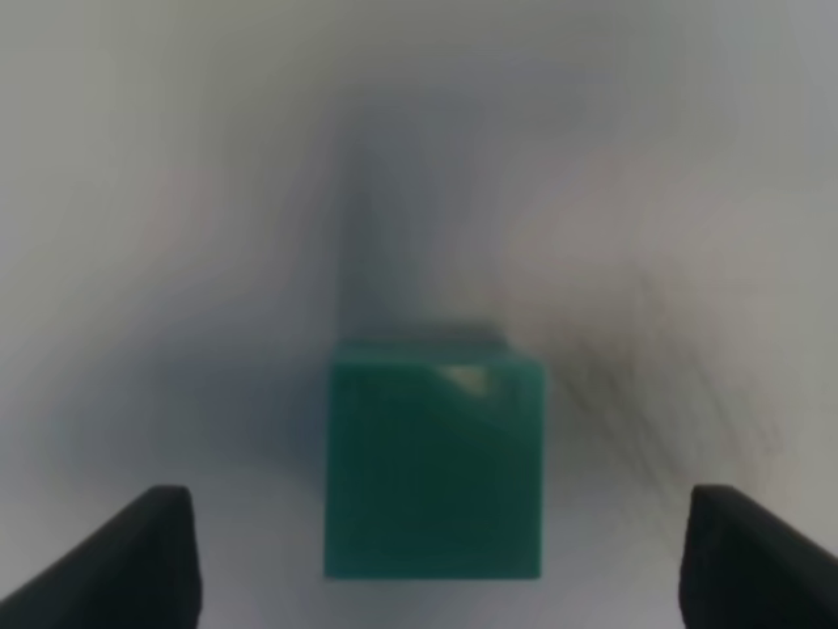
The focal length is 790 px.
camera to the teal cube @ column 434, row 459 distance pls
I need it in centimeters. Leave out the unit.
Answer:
14.3
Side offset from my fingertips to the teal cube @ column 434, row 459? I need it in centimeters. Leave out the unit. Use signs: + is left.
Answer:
0.2
